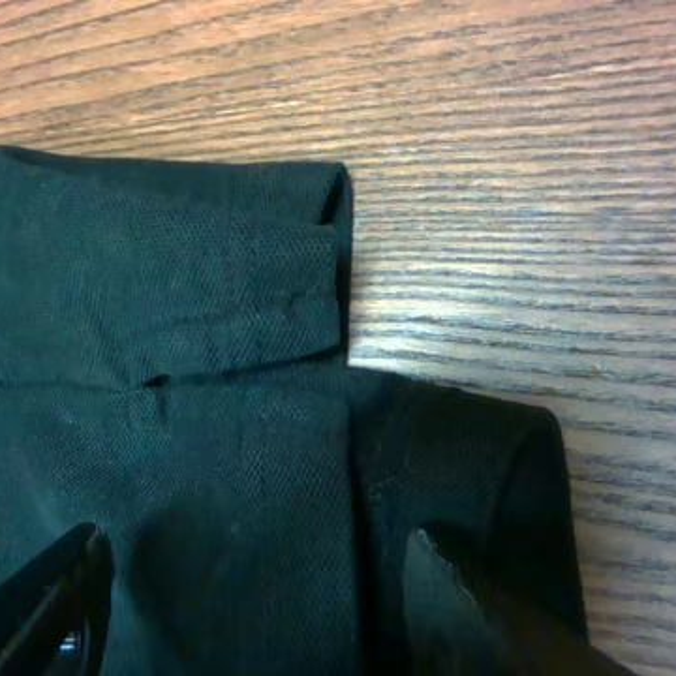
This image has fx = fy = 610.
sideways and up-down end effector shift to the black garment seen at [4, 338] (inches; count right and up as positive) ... [-2.3, +0.4]
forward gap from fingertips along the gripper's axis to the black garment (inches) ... 2.3
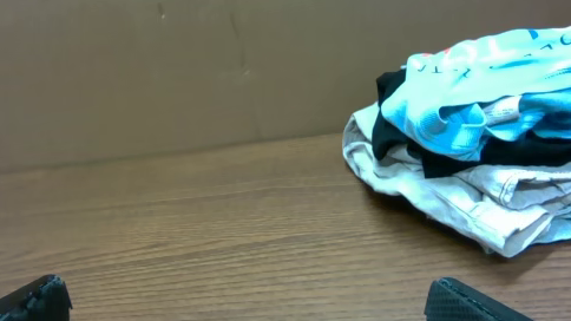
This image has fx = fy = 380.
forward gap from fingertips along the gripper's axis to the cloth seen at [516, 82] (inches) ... 9.5
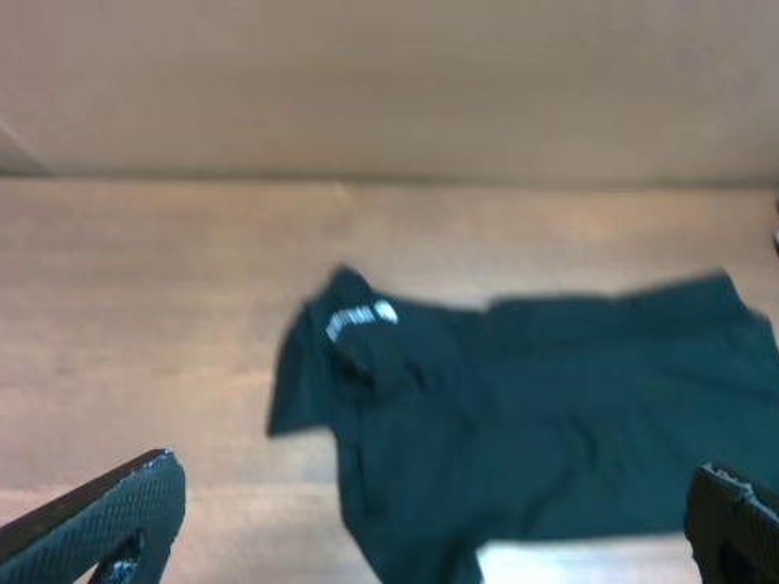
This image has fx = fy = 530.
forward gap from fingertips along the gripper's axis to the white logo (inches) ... 15.4
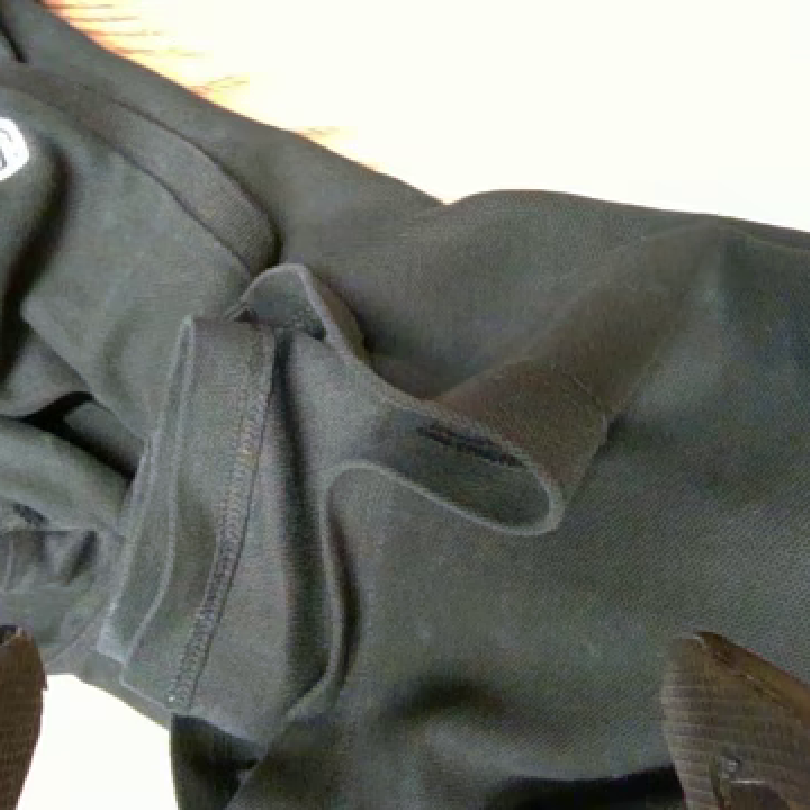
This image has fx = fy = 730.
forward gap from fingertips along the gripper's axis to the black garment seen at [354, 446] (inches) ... 3.1
